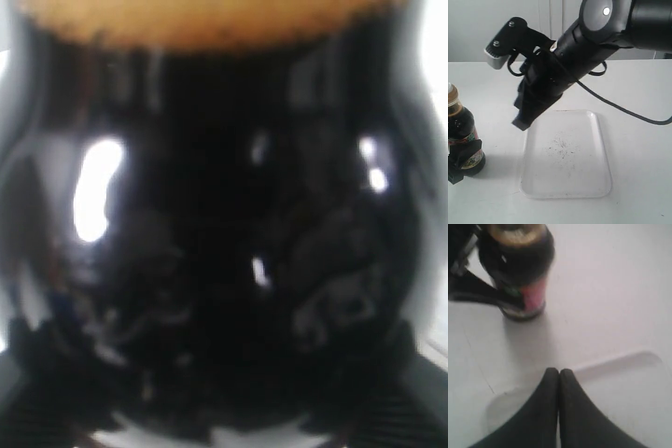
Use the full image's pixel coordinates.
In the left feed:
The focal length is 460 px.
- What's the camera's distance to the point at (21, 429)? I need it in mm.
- Roughly 73 millimeters.
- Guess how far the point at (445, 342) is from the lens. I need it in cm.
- The point at (445, 342) sits about 23.0 centimeters away.
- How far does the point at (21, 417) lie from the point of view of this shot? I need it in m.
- Somewhere near 0.073 meters.
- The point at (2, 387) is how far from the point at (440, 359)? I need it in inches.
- 8.2 inches
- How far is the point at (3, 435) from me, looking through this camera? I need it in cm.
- 6.6 centimeters from the camera.
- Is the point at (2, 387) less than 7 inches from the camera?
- Yes
